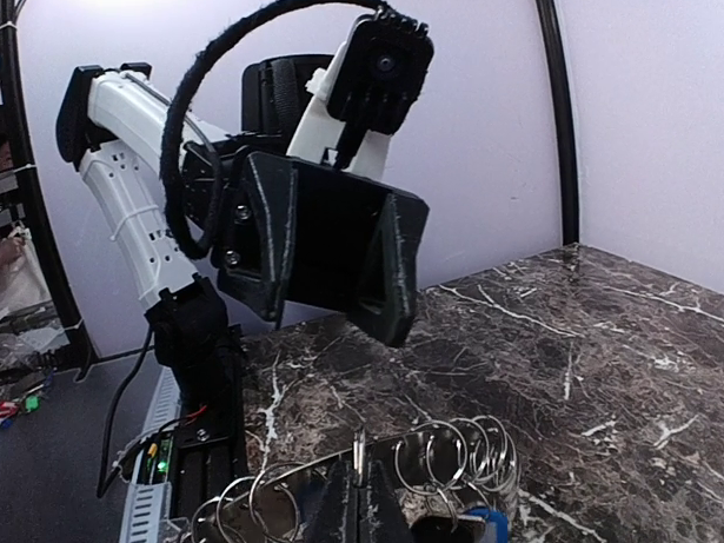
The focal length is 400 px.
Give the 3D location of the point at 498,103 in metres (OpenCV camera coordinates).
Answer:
(0.269, -0.330, 0.717)

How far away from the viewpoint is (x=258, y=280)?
17.0 centimetres

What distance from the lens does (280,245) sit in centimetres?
13.6

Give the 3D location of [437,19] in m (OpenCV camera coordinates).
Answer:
(0.140, -0.463, 0.636)

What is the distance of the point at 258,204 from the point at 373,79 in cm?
7.2

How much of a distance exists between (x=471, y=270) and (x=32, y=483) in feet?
2.64

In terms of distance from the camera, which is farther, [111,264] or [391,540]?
[111,264]

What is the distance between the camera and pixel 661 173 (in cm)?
56.3

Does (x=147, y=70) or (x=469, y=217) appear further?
(x=469, y=217)

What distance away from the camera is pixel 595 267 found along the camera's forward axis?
65.0 centimetres

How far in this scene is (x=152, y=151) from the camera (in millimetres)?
324

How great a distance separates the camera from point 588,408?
34.3 cm

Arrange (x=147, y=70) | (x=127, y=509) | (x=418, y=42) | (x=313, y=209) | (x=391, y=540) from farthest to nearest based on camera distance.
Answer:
(x=147, y=70)
(x=127, y=509)
(x=313, y=209)
(x=418, y=42)
(x=391, y=540)

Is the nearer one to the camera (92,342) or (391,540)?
(391,540)

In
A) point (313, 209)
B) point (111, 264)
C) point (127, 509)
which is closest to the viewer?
point (313, 209)

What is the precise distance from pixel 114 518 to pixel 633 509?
44.6 cm

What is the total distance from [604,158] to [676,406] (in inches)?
21.88

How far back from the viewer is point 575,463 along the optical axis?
28.5cm

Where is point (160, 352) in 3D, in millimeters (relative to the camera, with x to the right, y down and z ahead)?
(-223, 90, 404)

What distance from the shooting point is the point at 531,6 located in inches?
26.88

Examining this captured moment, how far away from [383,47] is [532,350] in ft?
1.36

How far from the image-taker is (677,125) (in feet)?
1.64

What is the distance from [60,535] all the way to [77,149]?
15.94 inches
